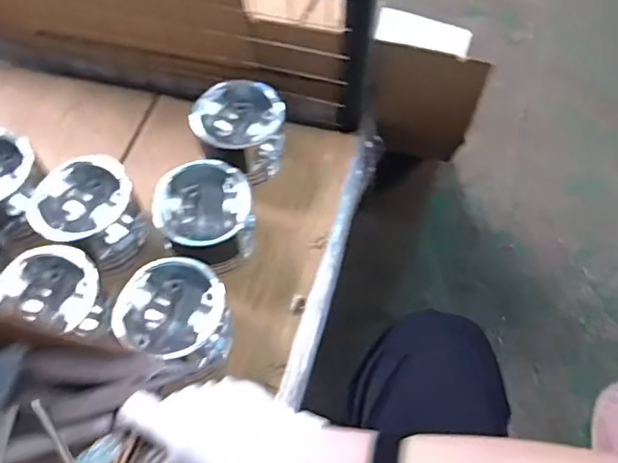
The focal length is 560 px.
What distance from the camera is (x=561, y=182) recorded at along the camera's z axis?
1100 millimetres

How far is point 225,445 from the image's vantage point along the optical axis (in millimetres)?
378

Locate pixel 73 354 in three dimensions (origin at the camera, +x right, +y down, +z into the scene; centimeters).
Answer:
(-19.0, 9.9, 44.8)

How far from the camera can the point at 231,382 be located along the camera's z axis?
16.58 inches

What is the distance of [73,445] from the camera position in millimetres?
460

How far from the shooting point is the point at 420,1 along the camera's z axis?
4.823ft

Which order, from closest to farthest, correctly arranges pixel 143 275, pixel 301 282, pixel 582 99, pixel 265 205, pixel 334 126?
1. pixel 143 275
2. pixel 301 282
3. pixel 265 205
4. pixel 334 126
5. pixel 582 99

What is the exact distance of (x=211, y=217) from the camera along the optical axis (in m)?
0.70

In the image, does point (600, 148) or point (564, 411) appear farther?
point (600, 148)

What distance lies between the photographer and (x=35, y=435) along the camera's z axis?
445 mm

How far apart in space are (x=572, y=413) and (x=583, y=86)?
65.8 centimetres

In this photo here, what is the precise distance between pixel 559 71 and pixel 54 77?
965mm

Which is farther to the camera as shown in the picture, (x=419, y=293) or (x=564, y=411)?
(x=419, y=293)

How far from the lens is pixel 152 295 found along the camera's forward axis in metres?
0.60

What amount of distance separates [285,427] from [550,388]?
0.66 metres

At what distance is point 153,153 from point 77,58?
9.69 inches

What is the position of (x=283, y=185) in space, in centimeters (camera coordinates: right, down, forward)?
(-3.5, -6.4, 77.4)

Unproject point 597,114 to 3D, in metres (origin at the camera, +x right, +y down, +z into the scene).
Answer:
(0.591, -0.239, 1.137)

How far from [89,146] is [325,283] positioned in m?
0.39

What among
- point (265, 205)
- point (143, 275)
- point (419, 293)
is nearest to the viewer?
point (143, 275)

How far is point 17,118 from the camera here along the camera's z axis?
2.680 ft

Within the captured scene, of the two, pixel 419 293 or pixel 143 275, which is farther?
pixel 419 293

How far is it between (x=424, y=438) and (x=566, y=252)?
81.1 centimetres
